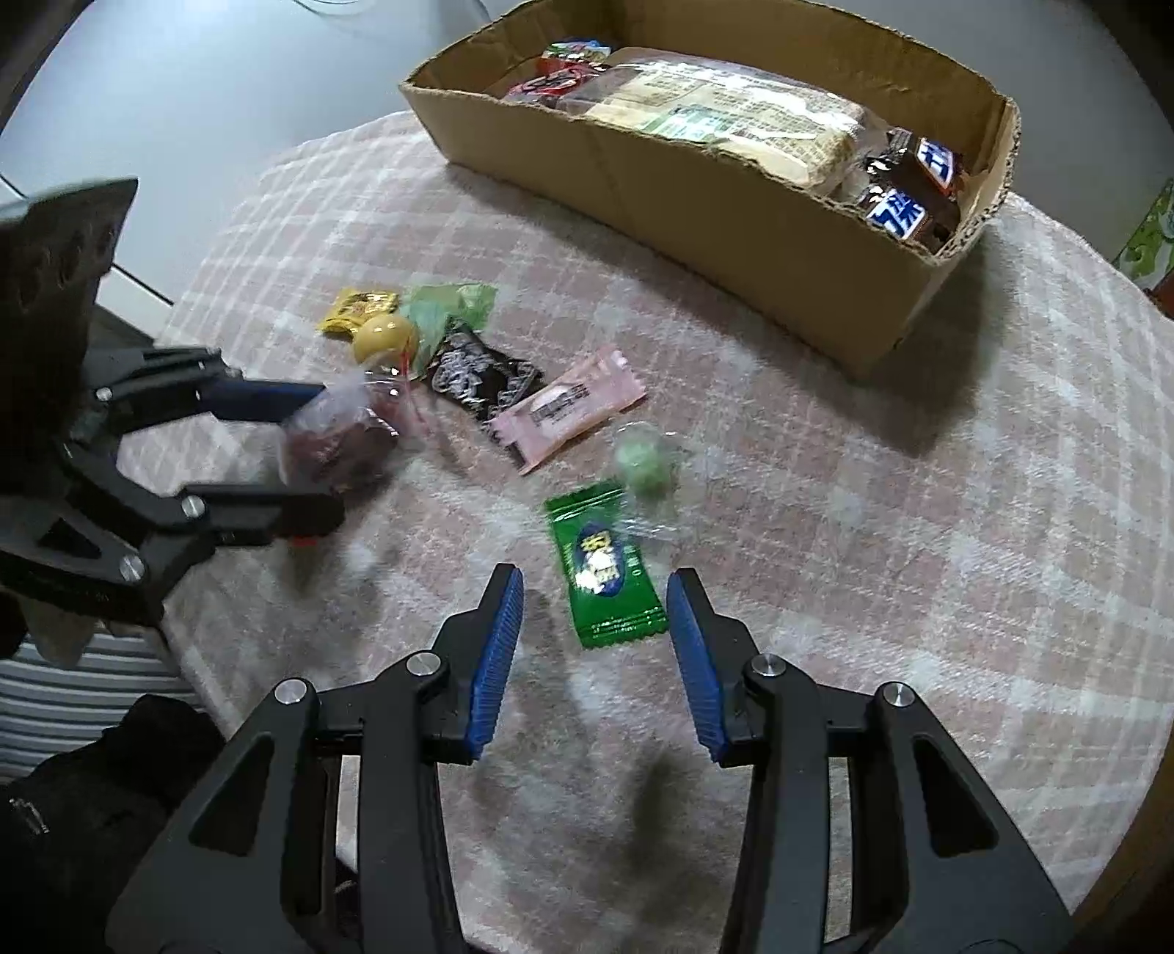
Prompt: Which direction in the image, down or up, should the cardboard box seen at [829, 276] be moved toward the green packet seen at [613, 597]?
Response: Down.

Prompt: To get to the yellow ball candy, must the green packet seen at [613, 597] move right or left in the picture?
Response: Left.

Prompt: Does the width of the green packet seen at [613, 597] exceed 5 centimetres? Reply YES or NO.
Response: NO.

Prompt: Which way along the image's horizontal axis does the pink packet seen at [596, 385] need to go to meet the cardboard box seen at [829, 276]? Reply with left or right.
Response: Right.

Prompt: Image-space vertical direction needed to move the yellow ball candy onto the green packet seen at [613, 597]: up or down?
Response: Down.

